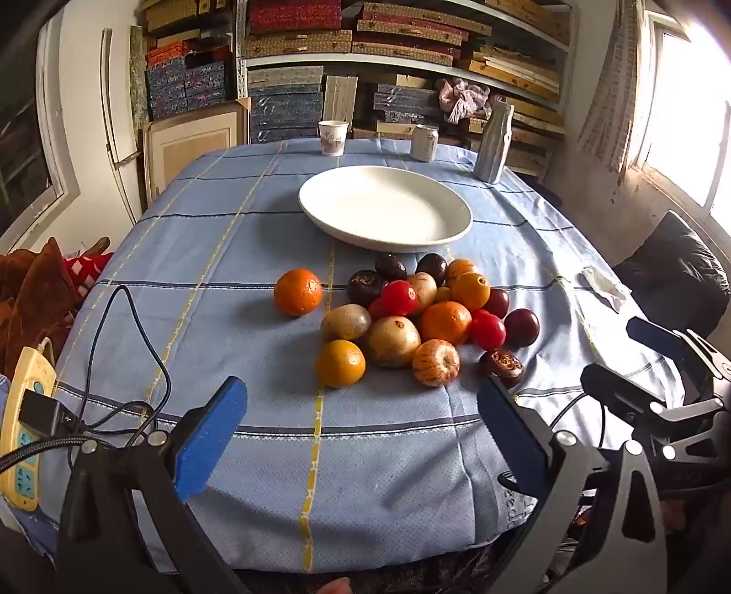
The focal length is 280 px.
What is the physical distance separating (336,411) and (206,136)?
4.944ft

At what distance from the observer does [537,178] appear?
4.881ft

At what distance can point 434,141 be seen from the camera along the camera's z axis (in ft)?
1.97

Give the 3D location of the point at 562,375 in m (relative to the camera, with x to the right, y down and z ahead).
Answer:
(0.204, 0.076, 0.225)

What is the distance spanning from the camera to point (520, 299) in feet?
1.02

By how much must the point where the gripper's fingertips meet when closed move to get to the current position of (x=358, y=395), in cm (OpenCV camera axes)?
(-0.2, 3.9, 8.0)

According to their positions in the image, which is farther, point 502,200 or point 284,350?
point 502,200

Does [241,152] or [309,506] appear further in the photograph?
[241,152]

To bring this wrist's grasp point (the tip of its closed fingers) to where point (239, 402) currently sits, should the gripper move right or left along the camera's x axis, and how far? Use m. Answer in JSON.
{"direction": "left", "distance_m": 0.047}

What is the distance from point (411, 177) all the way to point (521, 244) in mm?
228

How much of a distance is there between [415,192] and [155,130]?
4.935 feet

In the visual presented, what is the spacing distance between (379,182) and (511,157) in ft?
4.61

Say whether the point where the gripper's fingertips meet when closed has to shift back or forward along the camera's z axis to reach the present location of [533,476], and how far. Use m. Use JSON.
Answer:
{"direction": "back", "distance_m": 0.072}

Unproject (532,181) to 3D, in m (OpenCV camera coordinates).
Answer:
(1.144, -0.800, 1.507)

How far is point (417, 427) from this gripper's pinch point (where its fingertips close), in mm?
90

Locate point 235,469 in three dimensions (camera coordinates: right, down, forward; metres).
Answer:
(-0.087, 0.116, 0.154)

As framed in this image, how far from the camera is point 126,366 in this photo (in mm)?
203

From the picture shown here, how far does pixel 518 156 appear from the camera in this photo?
1.36m

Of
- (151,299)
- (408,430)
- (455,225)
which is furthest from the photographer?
(455,225)

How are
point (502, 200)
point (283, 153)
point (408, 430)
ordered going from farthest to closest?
point (283, 153), point (502, 200), point (408, 430)

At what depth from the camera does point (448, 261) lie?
0.35 metres

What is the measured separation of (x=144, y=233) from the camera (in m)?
0.35

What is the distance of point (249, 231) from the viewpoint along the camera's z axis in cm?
37.0

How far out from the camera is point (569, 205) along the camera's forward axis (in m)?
1.36

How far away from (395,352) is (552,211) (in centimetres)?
54.6

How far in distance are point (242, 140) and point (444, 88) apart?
110.8 cm

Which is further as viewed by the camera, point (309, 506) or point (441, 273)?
point (441, 273)
